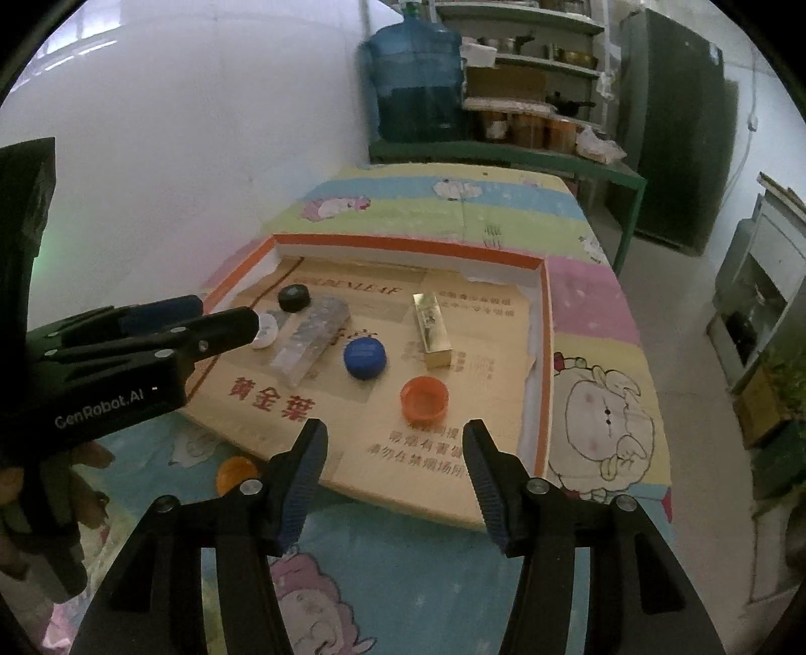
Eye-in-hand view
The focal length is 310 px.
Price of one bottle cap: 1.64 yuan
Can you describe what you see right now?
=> I see a shallow cardboard box lid holding several bottle caps and small objects on a table with a colourful cartoon-patterned cloth, with grippers in front and shelves behind.
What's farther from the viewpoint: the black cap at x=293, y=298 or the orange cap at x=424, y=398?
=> Probably the black cap.
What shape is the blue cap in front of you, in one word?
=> Round
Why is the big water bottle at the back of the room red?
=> It isn't red; it's blue.
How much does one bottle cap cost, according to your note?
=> 1.64 yuan
